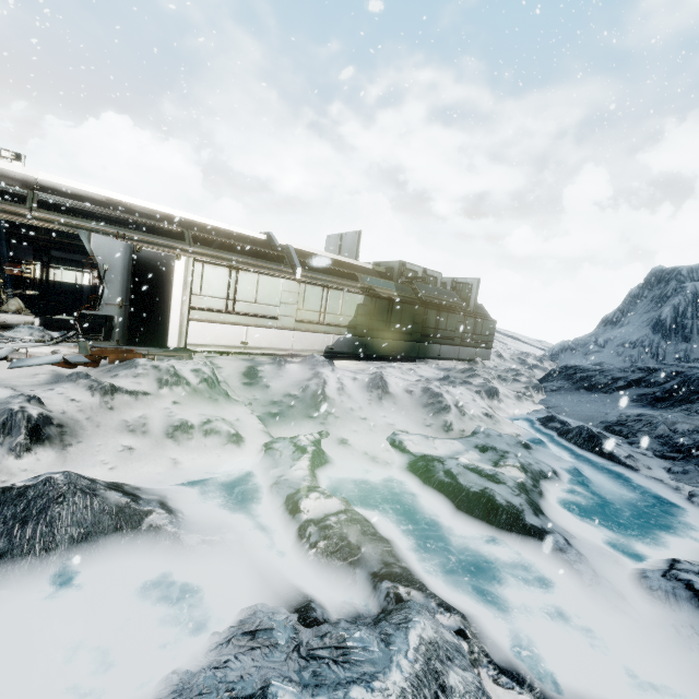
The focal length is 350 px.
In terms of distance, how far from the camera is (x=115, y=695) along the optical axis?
2607 mm

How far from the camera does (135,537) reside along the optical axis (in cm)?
392

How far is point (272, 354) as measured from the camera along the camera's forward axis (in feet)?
40.4

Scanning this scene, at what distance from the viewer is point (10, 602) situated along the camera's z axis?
3135mm

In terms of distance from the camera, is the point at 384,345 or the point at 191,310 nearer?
the point at 191,310

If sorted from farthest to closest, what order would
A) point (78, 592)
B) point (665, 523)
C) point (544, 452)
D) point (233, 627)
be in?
point (544, 452) > point (665, 523) > point (78, 592) > point (233, 627)

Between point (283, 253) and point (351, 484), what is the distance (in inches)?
378

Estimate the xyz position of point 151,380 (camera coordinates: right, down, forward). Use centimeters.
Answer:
(-394, 62, 695)

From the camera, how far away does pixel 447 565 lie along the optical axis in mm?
4613

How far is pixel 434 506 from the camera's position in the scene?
5758mm

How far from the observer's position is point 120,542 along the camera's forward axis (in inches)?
151

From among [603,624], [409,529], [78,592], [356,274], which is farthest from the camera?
[356,274]

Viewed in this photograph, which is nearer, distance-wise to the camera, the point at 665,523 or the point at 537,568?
the point at 537,568

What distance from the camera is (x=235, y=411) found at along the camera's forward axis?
7.68m

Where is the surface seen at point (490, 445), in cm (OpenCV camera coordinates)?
(328, 222, 810)

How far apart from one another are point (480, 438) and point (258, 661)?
7.41 m

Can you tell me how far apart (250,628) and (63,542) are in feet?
7.47

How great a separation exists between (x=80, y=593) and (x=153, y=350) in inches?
276

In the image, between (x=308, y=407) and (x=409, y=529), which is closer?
(x=409, y=529)

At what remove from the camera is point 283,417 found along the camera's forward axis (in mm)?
8008

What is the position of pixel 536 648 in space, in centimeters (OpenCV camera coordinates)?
(189, 301, 352)

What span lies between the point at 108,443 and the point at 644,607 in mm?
7470

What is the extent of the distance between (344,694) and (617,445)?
1078 cm
